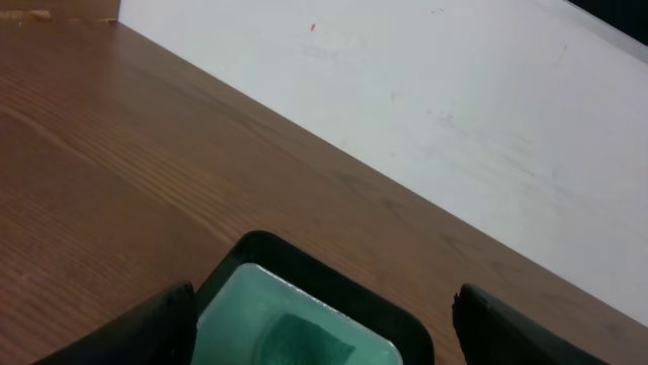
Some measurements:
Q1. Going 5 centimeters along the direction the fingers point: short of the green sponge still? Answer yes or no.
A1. Yes

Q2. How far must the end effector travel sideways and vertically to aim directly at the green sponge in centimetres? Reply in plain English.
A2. Aiming the tool tip at the green sponge without moving forward requires 2.1 centimeters to the left and 13.4 centimeters down.

